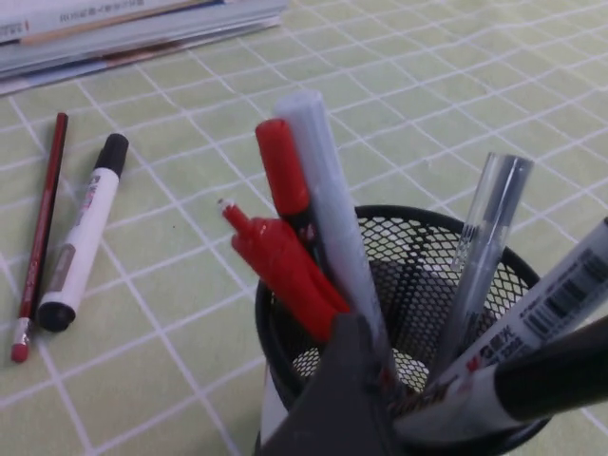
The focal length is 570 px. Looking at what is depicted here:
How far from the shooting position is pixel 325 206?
169 millimetres

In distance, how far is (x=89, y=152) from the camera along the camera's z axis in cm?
36.5

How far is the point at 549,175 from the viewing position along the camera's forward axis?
1.297 ft

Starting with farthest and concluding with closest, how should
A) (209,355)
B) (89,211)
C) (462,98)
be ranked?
(462,98), (89,211), (209,355)

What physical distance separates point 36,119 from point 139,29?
4.14 inches

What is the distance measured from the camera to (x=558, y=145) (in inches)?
16.64

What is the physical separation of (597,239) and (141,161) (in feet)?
0.921

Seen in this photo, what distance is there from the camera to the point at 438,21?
22.15 inches

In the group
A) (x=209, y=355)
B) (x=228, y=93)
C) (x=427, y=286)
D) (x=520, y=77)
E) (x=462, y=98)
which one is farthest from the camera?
(x=520, y=77)

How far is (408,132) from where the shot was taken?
41.7 cm

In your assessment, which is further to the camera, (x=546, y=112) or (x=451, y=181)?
(x=546, y=112)

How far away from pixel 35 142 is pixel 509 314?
1.037 feet

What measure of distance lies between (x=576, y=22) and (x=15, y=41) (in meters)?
0.526

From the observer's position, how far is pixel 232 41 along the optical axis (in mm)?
493

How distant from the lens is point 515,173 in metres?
0.178

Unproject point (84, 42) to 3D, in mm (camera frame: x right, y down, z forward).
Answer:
(-153, -139, 414)

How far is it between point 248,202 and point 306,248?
0.180 meters

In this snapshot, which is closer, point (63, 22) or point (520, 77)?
point (63, 22)

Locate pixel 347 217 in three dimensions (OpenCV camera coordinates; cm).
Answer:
(1.5, -0.6, 17.4)

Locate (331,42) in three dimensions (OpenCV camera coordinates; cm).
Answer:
(2.9, -17.1, 51.0)

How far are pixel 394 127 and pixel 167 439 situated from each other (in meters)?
0.275

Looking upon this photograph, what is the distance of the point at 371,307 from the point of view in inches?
7.67
